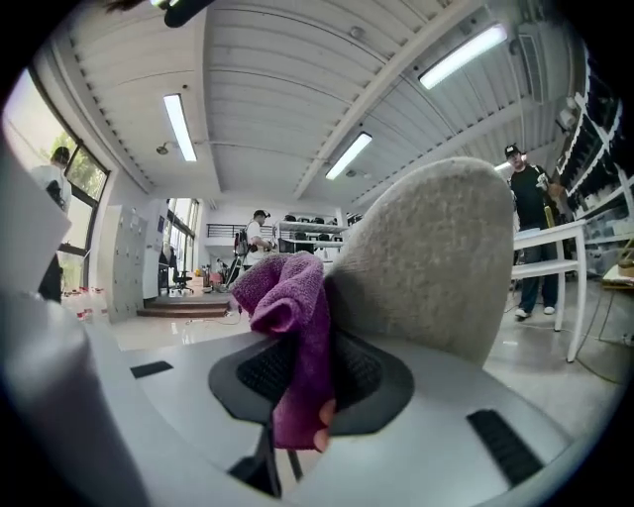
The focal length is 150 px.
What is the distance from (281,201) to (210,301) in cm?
301.4

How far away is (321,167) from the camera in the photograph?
9.904 feet

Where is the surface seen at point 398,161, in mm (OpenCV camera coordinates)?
(1816, -1981, 2792)

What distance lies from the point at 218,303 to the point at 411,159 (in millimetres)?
5103

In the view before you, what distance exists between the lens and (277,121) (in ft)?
5.954

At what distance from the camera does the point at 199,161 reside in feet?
7.316

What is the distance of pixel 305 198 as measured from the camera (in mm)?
4194

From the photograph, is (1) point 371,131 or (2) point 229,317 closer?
(1) point 371,131

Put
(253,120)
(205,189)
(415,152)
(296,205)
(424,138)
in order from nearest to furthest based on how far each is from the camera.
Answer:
1. (253,120)
2. (424,138)
3. (415,152)
4. (205,189)
5. (296,205)

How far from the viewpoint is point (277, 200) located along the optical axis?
3.895 metres

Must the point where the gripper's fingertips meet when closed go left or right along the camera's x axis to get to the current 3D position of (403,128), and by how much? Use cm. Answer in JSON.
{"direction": "right", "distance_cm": 148.6}

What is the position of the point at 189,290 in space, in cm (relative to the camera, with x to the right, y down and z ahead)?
(-397.1, 123.3, 380.1)

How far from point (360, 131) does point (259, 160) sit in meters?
1.968

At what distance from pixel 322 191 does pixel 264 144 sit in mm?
2110

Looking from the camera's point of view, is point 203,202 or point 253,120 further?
point 203,202

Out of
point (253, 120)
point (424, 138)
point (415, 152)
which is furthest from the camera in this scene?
point (415, 152)

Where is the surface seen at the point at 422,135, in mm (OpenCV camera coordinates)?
(1922, -2112, 1975)

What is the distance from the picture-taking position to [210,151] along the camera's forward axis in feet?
6.269

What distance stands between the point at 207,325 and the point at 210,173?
2.970 m

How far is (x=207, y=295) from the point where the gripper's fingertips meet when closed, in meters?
4.467

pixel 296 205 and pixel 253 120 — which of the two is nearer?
pixel 253 120

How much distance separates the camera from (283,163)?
110.62 inches

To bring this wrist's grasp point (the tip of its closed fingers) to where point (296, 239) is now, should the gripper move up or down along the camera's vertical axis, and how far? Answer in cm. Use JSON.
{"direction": "up", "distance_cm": 33.5}

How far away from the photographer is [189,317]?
82.34 inches

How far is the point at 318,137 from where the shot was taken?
2204mm

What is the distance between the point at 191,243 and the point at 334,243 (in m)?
7.204

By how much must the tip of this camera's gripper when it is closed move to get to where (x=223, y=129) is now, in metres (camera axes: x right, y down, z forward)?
(-1.458, -1.977, 1.636)
